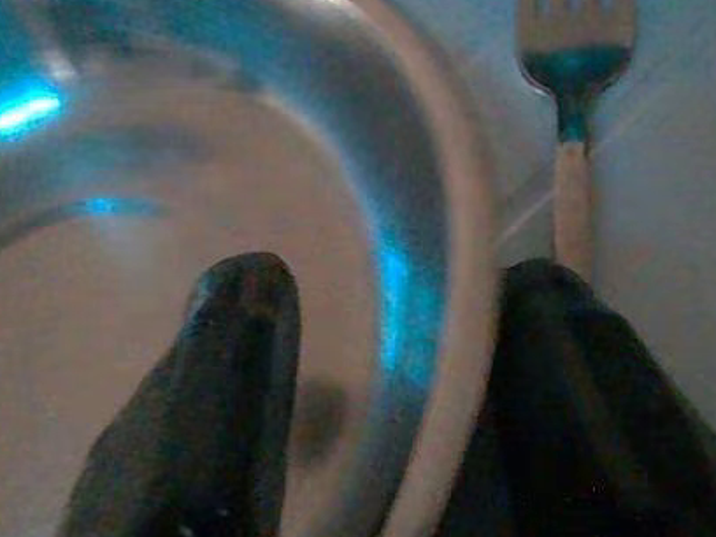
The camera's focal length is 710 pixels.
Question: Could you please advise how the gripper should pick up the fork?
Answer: Grasp it gently across the middle of its narrow handle, keeping clear of the rim of the nearby round dish.

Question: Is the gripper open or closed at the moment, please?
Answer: The gripper is open, with a gap between its two dark fingers.

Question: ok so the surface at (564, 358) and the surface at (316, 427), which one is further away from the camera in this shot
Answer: surface at (316, 427)

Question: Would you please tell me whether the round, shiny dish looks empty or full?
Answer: The part of the dish that is in view looks empty.

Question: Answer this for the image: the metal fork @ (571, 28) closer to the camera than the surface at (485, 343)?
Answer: no

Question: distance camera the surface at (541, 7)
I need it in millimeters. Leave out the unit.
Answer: 150

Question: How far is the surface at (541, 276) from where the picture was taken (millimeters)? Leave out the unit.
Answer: 85

